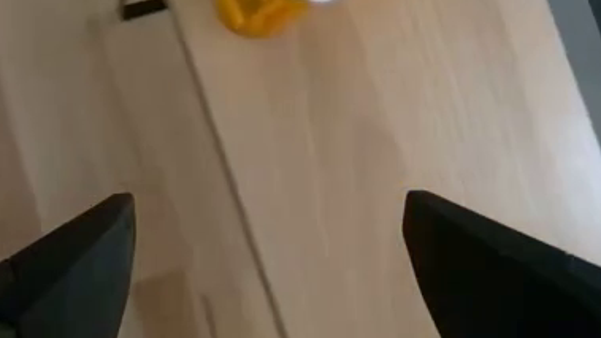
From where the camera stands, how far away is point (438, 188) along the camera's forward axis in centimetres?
24.4

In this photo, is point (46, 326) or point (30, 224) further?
point (30, 224)

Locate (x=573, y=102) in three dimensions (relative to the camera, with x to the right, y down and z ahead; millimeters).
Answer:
(134, -34, 273)

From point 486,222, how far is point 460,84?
16.6 cm

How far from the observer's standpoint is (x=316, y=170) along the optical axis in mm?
224

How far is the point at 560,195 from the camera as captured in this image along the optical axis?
26.7cm

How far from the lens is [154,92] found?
1.127 feet

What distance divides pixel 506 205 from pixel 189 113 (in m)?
0.205

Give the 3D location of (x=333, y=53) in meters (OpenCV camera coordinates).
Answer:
(0.014, -0.051, 0.227)

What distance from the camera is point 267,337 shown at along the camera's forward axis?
0.367 meters

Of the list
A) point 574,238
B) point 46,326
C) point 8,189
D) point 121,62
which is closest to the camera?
point 46,326

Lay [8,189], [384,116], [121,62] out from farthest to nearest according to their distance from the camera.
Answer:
1. [121,62]
2. [8,189]
3. [384,116]

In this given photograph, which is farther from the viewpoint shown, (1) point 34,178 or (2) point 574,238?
(1) point 34,178

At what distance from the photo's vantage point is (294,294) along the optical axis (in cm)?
21.8

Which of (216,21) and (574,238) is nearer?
(216,21)

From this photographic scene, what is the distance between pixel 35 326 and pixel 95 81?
30.0cm

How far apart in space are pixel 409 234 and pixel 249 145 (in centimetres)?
11.4

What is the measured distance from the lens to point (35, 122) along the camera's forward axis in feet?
1.029

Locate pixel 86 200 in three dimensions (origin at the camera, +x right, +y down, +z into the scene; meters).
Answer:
(-0.141, 0.021, 0.324)

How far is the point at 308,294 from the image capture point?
22.0cm

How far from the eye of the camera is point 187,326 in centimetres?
34.7

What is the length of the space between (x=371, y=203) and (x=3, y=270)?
181 millimetres

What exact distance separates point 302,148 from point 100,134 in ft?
0.565
